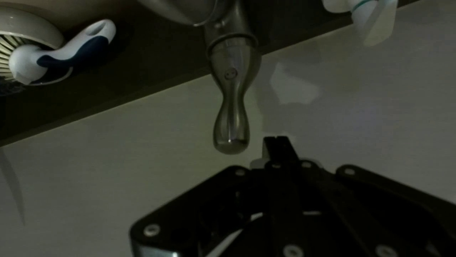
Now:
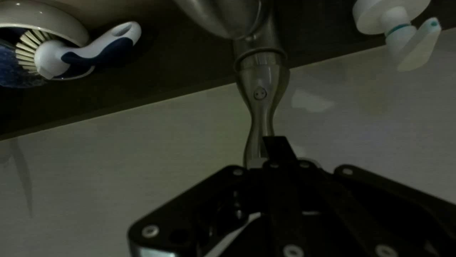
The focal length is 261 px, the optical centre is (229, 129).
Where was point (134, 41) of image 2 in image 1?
[109, 39]
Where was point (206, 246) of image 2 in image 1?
on the gripper
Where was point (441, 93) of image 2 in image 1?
[412, 65]
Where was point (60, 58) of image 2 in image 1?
[36, 62]
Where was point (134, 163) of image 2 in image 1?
[121, 161]
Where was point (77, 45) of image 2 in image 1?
[52, 48]
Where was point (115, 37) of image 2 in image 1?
[90, 36]
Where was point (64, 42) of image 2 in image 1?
[38, 46]
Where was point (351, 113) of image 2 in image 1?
[328, 92]
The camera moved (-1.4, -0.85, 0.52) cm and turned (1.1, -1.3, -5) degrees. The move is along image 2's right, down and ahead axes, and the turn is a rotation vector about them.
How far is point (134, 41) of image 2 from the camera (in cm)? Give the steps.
Same point in image 1: (109, 39)
Lens distortion: small
Corrected for the turn = (109, 39) rotated by (-1.1, 1.3, 5) degrees = (125, 36)
Parallax in x = 125 − 134 = -9 px, too small to triangulate
Depth ≈ 35.1 cm
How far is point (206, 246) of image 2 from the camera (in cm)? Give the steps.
Same point in image 1: it moves with the camera, so can't triangulate
Depth ≈ 9.8 cm
